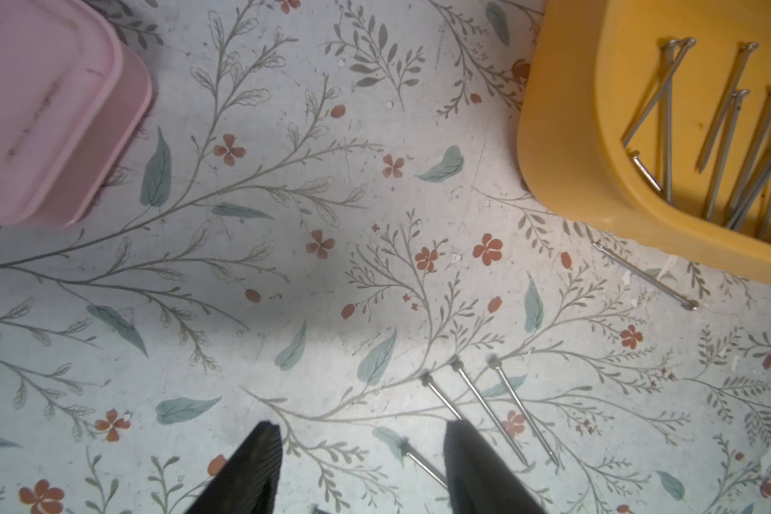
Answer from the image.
* **the nail at column 689, row 304 depth (from camera) (m):** 0.179
* **the nail at column 689, row 304 sideways correction (m):** right 0.198
